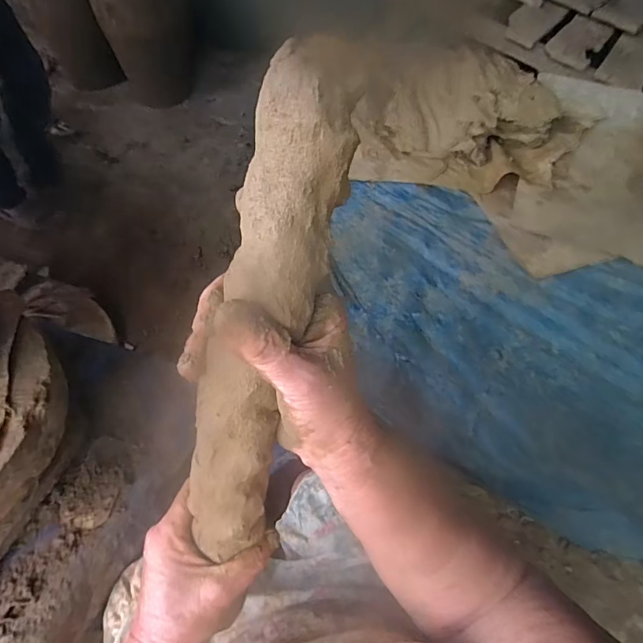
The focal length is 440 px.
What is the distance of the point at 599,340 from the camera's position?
647 millimetres

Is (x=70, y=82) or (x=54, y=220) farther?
(x=70, y=82)

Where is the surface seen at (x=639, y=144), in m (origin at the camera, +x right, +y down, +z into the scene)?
(0.506, -0.281, 0.696)

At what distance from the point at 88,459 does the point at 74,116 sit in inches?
84.14

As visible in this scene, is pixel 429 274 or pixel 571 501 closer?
pixel 429 274

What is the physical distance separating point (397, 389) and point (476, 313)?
1.154 feet

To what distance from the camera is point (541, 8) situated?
148.2cm

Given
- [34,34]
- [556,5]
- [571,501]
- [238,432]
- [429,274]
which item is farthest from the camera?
[34,34]

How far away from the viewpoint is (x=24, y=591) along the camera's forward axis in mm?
500

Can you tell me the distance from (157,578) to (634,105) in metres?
0.974

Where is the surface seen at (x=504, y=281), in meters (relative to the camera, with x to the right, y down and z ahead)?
(0.284, -0.062, 0.678)

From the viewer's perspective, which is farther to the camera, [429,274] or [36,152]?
[36,152]

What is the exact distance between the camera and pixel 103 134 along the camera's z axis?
2014mm

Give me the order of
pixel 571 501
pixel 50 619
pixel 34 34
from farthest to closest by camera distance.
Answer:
pixel 34 34, pixel 571 501, pixel 50 619

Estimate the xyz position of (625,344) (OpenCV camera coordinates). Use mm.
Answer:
(438, 33, 632)

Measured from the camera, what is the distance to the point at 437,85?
26.63 inches

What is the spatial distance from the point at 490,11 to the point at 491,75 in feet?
3.729

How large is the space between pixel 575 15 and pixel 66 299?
73.26 inches

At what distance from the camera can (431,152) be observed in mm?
669

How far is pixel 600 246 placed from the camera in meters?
0.571

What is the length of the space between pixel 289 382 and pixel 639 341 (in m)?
0.621

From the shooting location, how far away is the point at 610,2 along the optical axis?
1618 mm

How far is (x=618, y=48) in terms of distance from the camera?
4.553ft
